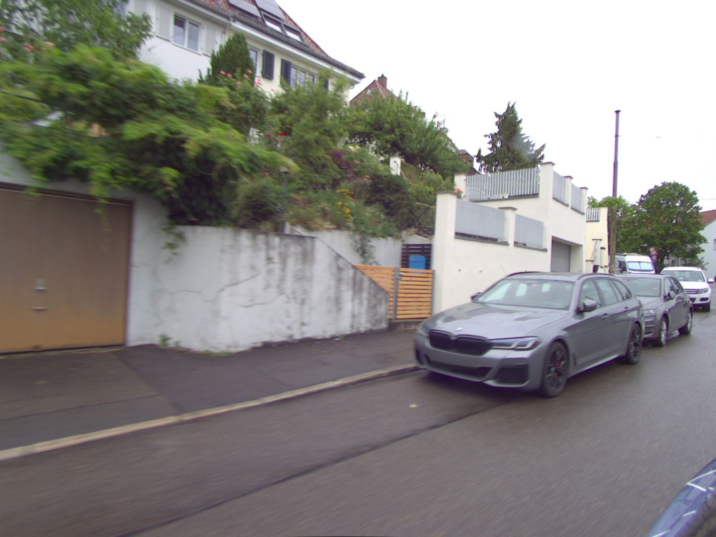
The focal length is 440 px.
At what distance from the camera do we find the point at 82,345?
6651 millimetres

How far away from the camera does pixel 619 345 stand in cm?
693

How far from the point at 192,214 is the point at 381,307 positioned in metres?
4.08

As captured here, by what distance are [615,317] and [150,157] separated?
763cm

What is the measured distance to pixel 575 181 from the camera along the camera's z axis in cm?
1717

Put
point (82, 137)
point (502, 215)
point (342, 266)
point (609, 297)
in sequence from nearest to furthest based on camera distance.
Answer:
point (82, 137)
point (609, 297)
point (342, 266)
point (502, 215)

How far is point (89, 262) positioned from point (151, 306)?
1.17 meters

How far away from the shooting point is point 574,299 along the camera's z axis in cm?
621

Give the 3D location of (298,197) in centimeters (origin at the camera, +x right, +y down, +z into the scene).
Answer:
(-139, -158, 1022)

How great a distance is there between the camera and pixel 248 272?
23.8 feet

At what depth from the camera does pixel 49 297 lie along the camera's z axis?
6399 mm

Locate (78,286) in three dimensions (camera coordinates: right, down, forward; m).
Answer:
(-4.27, 0.26, 6.65)

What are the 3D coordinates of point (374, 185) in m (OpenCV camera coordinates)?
(0.46, -2.24, 12.37)

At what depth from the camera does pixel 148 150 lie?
6566 mm

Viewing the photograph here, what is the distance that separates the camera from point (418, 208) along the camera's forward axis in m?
11.3

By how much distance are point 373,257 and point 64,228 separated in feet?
20.9

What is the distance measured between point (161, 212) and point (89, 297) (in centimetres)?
172

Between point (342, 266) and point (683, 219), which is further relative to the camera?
point (683, 219)

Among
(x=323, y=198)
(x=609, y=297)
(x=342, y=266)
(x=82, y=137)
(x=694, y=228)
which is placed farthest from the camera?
(x=694, y=228)

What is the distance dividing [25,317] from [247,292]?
123 inches

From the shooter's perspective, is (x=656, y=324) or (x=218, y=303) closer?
(x=218, y=303)

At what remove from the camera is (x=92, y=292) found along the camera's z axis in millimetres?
6782

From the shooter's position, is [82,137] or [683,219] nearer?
[82,137]
